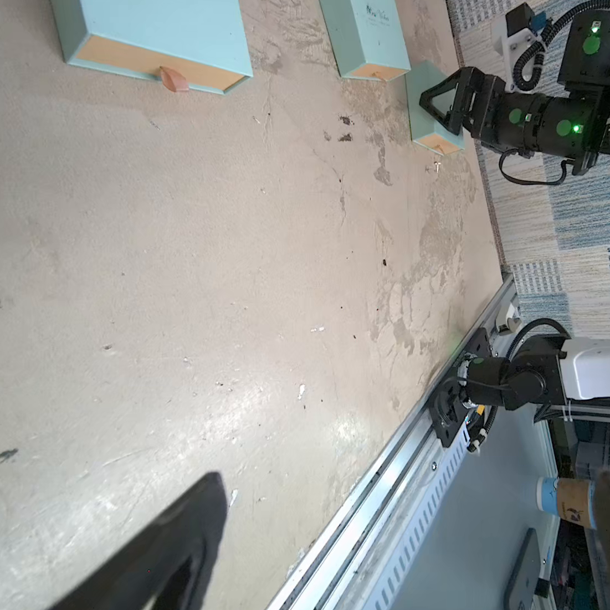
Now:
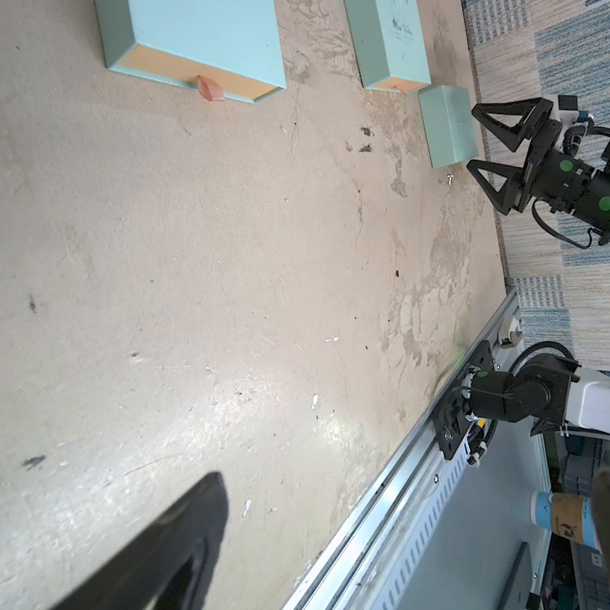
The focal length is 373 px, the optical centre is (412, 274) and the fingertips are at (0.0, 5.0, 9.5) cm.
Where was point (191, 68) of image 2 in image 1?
[152, 59]
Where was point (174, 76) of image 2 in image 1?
[136, 68]
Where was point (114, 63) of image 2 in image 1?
[71, 57]
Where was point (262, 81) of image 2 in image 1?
[227, 69]
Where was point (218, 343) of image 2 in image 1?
[196, 335]
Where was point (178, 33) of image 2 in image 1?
[131, 21]
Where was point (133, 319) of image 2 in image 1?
[105, 313]
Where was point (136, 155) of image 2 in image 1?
[100, 149]
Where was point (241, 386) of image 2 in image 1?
[222, 377]
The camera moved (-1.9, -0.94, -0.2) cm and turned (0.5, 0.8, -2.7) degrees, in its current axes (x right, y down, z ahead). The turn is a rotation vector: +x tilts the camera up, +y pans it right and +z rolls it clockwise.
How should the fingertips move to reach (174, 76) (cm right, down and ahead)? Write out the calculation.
Match in image 1: (136, 68)
Lens distortion: small
Without the rotation = (136, 68) rotated by (-0.5, -0.8, 2.7) degrees = (139, 57)
Parallax in x = 139 - 174 = -35 px
Pixels from centre = 139 - 412 = -273 px
Depth = (focal length * move right - pixels from centre * move ahead) / parallax = (373 * (-1.9) - (-273) * (-0.2)) / (-35) = (-708.7 - 54.6) / (-35) = -763.3 / (-35) = 21.8 cm
Right of the camera ~ -13.9 cm
Down from the camera ~ -10.8 cm
Offset = (right, down, depth) - fingertips = (-13.9, -10.8, 21.8) - (0.0, 5.0, 9.5) = (-13.9, -15.8, 12.3) cm
Between the fingers? no
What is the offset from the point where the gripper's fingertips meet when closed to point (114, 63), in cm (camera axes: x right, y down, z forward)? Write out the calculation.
Match in image 1: (71, 57)
Lens distortion: small
Without the rotation = (71, 57) rotated by (-0.5, -0.8, 2.7) degrees = (74, 43)
Parallax in x = 74 - 114 = -40 px
Pixels from centre = 74 - 412 = -338 px
Depth = (focal length * move right - pixels from centre * move ahead) / parallax = (373 * (-1.9) - (-338) * (-0.2)) / (-40) = (-708.7 - 67.6) / (-40) = -776.3 / (-40) = 19.4 cm
Right of the camera ~ -15.5 cm
Down from the camera ~ -10.3 cm
Offset = (right, down, depth) - fingertips = (-15.5, -10.3, 19.4) - (0.0, 5.0, 9.5) = (-15.5, -15.3, 9.9) cm
Between the fingers? no
